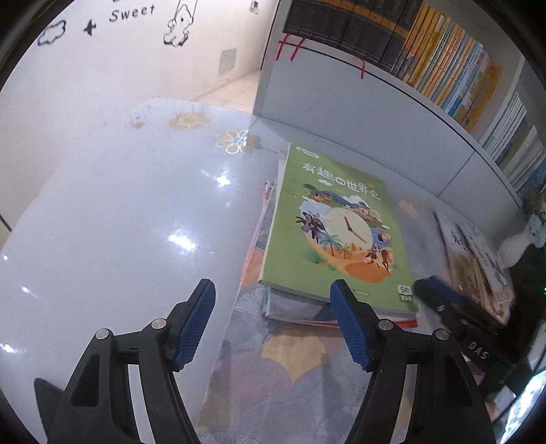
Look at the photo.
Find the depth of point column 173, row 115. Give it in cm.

approx. 33.9 cm

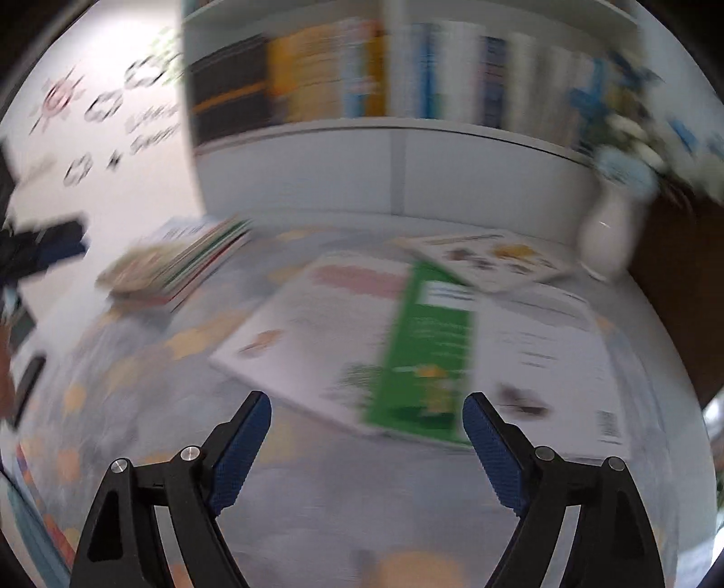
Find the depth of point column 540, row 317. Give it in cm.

approx. 25.0 cm

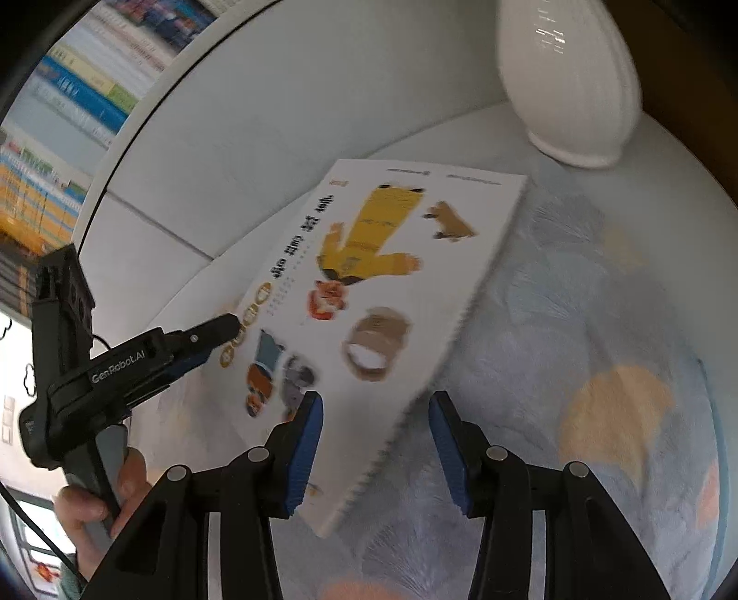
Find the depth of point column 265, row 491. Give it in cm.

approx. 6.2 cm

